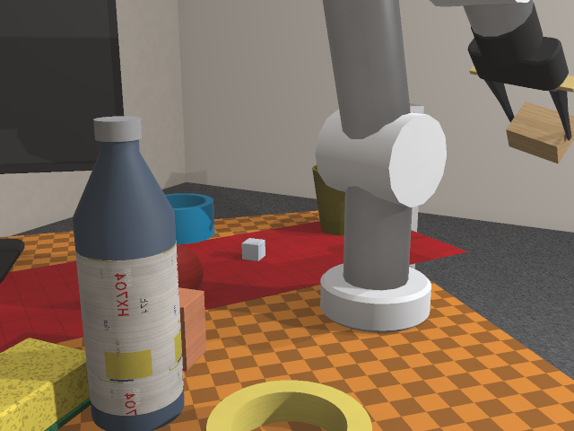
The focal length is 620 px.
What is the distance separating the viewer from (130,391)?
1.399ft

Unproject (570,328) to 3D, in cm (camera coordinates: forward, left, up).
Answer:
(236.6, -107.8, -42.7)

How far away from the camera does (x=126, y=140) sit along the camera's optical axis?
1.317 feet

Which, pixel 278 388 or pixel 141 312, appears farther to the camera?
pixel 278 388

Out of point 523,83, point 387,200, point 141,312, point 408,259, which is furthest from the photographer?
point 523,83

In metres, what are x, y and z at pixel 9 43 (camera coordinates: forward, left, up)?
(0.695, 0.309, 0.191)

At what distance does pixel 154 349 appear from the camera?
16.76 inches

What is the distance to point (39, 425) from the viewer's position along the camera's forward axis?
0.421 metres

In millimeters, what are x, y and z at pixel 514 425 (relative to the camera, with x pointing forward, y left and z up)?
(445, -162, -149)

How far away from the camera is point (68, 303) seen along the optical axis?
65.4cm

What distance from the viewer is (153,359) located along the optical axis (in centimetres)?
42.7

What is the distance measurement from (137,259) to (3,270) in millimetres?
392

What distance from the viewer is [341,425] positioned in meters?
0.423

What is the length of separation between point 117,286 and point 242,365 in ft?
0.534

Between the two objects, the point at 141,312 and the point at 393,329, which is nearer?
the point at 141,312

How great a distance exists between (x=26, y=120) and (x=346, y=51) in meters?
0.401

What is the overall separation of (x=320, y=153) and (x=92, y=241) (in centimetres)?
26.0

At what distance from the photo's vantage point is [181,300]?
0.516 m

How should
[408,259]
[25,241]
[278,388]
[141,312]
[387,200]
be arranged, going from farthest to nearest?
[25,241], [408,259], [387,200], [278,388], [141,312]

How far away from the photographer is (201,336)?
1.766ft

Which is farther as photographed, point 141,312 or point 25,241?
point 25,241

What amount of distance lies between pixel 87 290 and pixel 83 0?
0.417 meters

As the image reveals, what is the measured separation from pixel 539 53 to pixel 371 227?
276 mm
